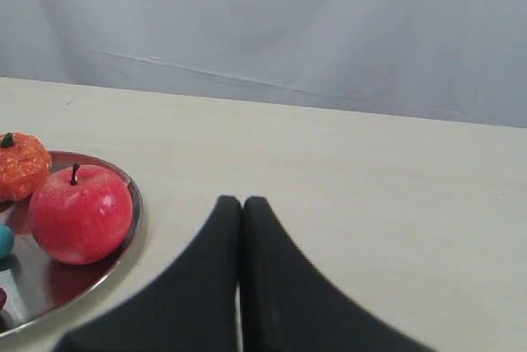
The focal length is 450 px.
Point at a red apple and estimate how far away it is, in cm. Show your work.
Location: (80, 211)
Edges: (64, 169), (98, 259)
Span in the image = √((98 - 64)² + (259 - 169)²) = 96 px
Actual span ≈ 8.1 cm
Depth = focal length × actual span / span in the image = 450 × 8.1 / 96 = 38.0 cm
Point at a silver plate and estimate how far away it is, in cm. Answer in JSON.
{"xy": [41, 286], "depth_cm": 36.6}
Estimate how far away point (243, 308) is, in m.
0.104
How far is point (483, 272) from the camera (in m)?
0.396
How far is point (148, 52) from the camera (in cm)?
116.6
